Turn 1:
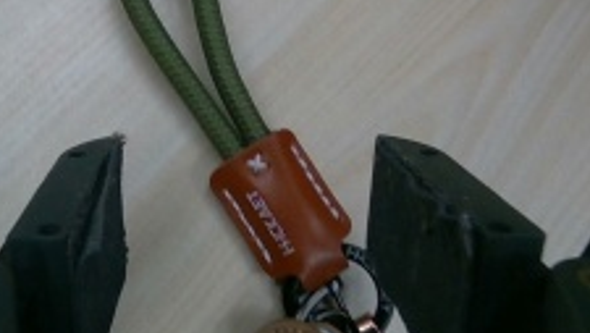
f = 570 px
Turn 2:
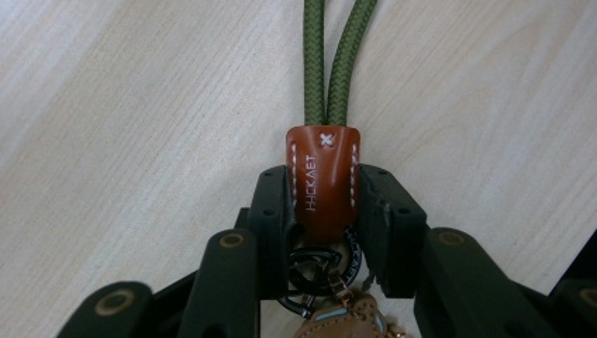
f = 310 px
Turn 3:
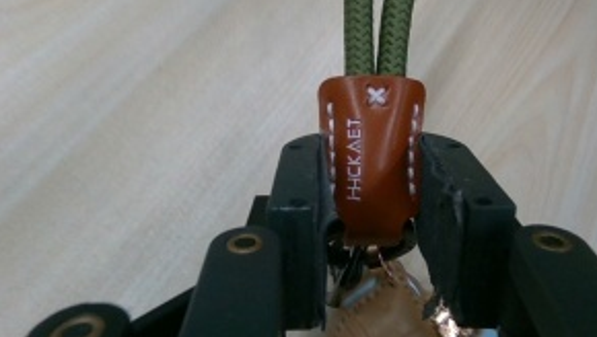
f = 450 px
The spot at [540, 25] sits 17.4 centimetres from the camera.
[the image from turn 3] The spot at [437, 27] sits 17.2 centimetres from the camera.
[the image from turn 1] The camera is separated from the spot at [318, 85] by 16.5 centimetres.
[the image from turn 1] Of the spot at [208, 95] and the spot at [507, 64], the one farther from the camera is the spot at [507, 64].
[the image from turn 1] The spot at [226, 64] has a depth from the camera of 14.2 centimetres.
